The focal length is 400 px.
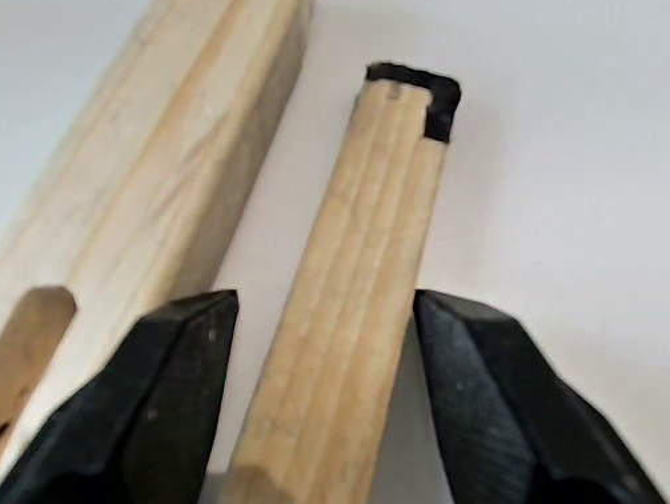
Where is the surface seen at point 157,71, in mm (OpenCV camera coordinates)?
(-45, -45, 105)

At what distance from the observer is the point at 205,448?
0.251 feet

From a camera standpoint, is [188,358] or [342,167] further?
[342,167]

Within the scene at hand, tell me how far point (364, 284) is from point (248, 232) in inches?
1.52

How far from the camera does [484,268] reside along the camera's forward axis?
108 millimetres

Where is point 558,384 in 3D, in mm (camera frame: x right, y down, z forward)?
(33, 20, 61)

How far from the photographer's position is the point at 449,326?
3.15 inches

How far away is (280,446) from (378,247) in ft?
0.158

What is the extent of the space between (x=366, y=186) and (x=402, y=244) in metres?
0.018

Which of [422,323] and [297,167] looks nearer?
[422,323]

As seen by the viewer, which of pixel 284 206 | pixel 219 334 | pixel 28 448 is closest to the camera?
pixel 28 448

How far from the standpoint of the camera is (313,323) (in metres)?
0.086

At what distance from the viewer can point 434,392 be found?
85 millimetres

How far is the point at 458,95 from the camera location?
0.115 m

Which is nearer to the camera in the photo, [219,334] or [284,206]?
[219,334]

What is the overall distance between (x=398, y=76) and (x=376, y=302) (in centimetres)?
6.6

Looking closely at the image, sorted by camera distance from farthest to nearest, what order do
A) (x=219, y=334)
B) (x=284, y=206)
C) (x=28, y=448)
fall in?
(x=284, y=206), (x=219, y=334), (x=28, y=448)

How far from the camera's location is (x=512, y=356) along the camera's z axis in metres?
0.066

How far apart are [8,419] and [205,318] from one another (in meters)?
0.044

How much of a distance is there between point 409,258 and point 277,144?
0.185 feet

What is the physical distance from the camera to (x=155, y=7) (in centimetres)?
11.5

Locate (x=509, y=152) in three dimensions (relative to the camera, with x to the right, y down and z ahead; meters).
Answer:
(0.050, -0.028, 0.122)

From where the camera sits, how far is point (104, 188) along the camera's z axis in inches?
3.53
